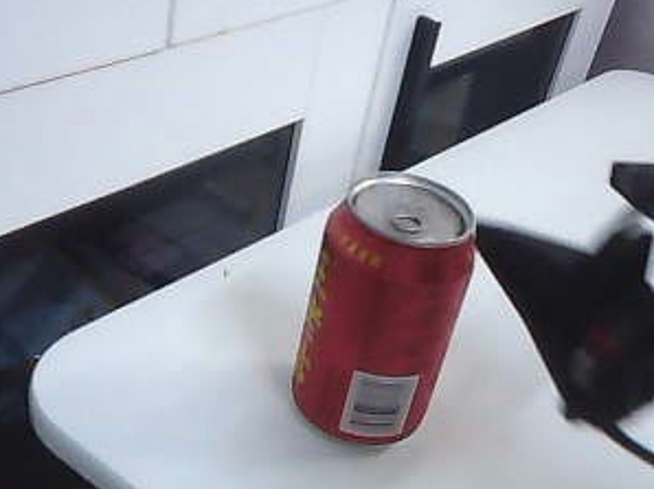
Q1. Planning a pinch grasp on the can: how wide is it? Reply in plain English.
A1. The can is approximately 63 millimetres in width.

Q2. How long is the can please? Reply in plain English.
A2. Based on the photo, the length of the can is estimated at 121 millimetres.

